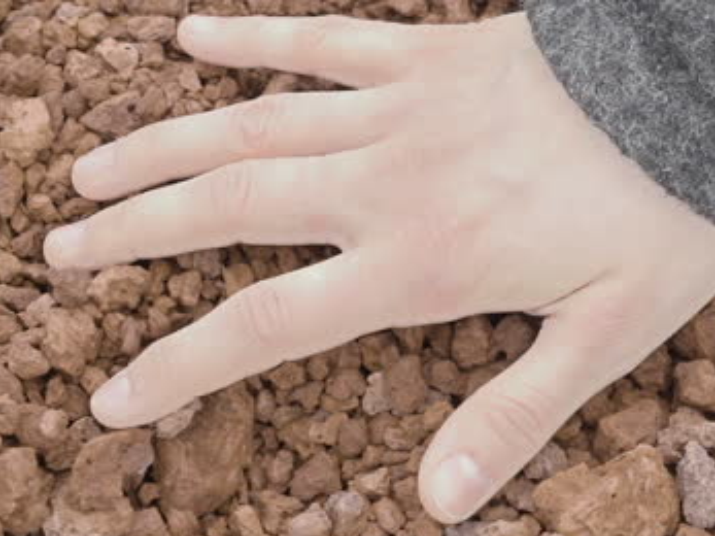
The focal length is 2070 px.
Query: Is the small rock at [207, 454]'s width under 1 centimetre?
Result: no
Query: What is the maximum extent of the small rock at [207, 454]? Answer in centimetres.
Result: 3.9 centimetres
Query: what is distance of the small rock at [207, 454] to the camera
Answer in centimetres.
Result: 57.9 centimetres
